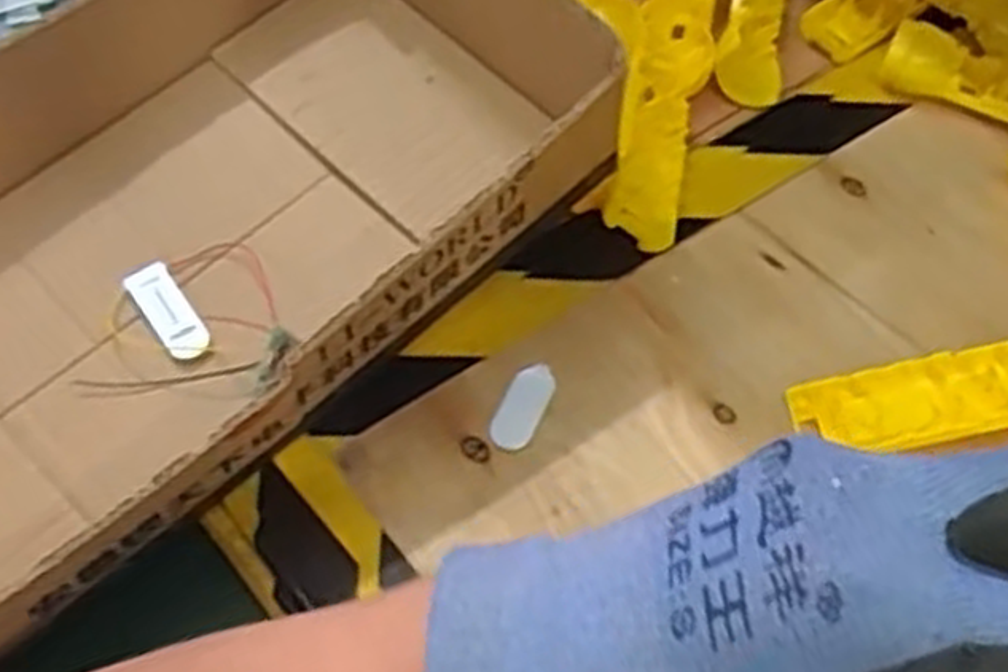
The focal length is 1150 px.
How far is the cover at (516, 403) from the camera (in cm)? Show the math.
Edges: (545, 364), (498, 450)
Real size ≈ 4.7 cm
Size in pixels = √((545 - 498)² + (450 - 364)²) = 98 px
Distance from the camera = focal length × real size / size in pixels = 1150 × 4.7 / 98 = 55.2 cm
